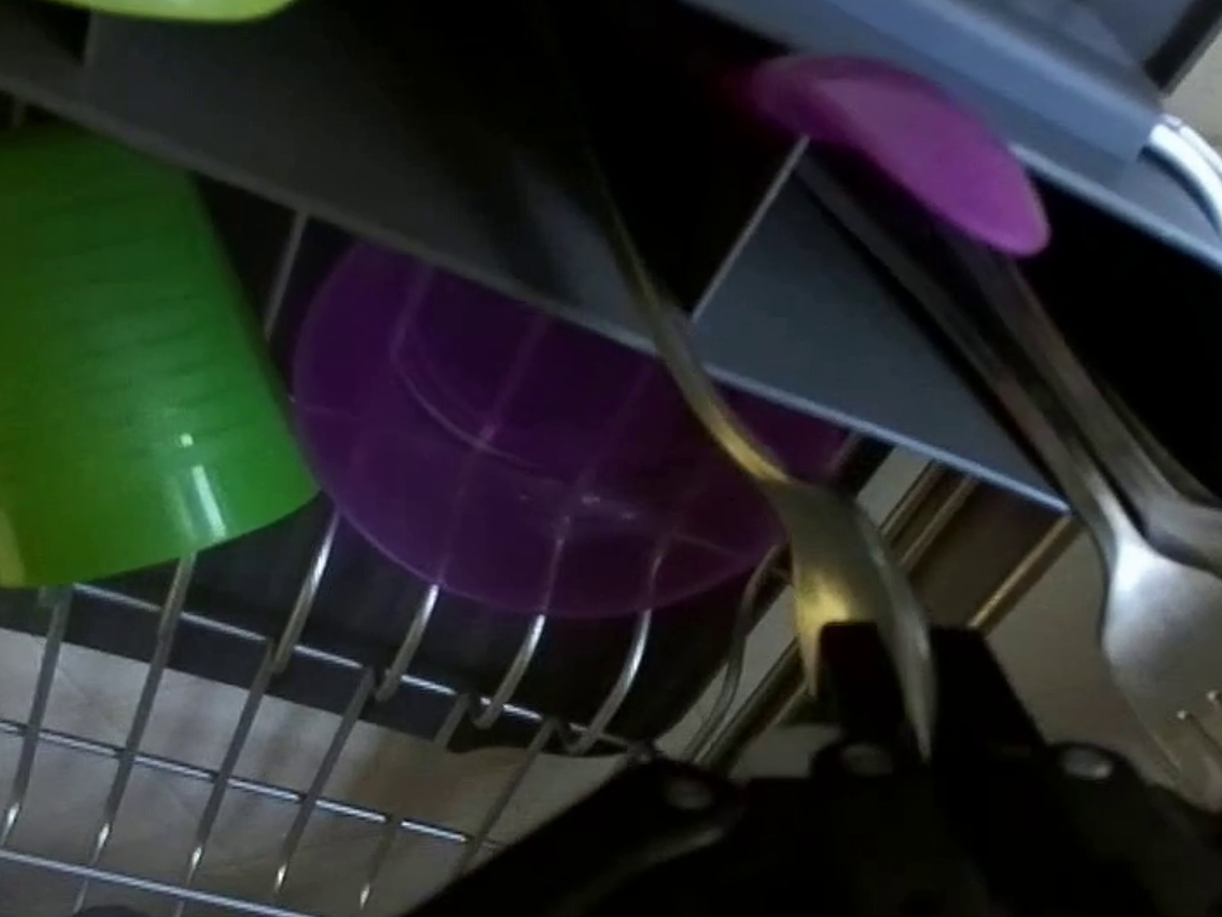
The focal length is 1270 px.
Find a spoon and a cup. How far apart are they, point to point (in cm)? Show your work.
Spoon: at (848, 579), depth ≈ 16.8 cm
Cup: at (85, 356), depth ≈ 25.0 cm
Difference in the image plane ≈ 14.5 cm
Depth difference = 25.0 - 16.8 = 8.2 cm
Total distance = √(difference in the image plane² + depth difference²) = √(14.5² + 8.2²) = 16.7 cm
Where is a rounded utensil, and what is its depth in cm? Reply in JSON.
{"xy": [914, 148], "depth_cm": 14.4}
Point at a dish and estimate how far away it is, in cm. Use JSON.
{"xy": [517, 465], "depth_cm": 34.5}
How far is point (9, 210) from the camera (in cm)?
24.5
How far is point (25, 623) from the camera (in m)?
0.39
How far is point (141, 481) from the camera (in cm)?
25.5
